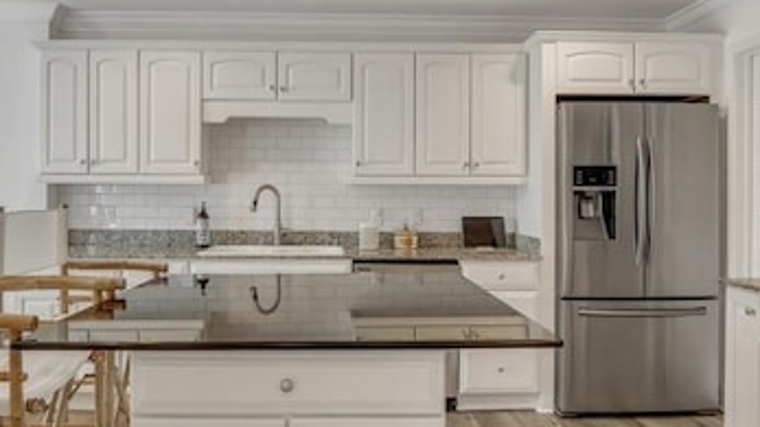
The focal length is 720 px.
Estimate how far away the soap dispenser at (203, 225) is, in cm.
478.9
